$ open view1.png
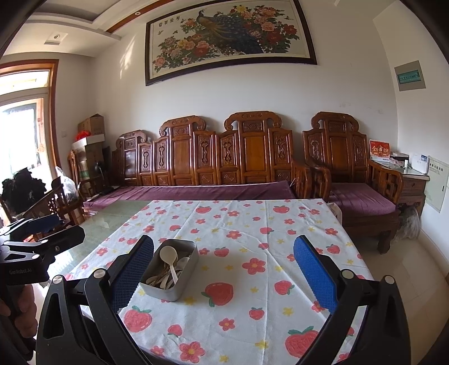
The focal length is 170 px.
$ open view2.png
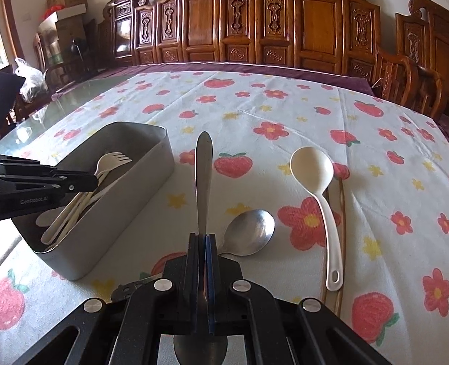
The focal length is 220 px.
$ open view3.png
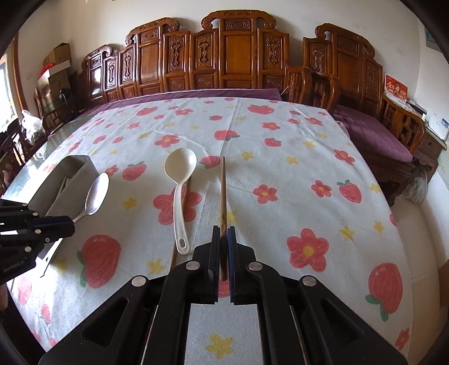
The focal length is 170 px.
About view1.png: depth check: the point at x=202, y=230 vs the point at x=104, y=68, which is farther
Probably the point at x=104, y=68.
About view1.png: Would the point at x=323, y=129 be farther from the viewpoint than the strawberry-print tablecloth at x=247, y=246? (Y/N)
Y
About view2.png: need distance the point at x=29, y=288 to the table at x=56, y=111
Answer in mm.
660 mm
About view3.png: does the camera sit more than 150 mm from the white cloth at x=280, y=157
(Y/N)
Y
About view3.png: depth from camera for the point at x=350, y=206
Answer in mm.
It's 212 mm away.
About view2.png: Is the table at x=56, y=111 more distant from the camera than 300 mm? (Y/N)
Y
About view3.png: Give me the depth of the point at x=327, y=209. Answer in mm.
The camera is 212 mm from the point at x=327, y=209.
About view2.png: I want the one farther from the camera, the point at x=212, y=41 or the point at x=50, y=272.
It would be the point at x=212, y=41.
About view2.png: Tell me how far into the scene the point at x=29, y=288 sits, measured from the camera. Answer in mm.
About 156 mm from the camera.
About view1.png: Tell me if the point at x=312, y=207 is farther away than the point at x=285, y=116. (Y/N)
N
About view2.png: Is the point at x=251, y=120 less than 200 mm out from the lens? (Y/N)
N
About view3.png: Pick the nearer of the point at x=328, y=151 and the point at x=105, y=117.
Looks like the point at x=328, y=151.
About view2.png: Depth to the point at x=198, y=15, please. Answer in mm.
1112 mm.
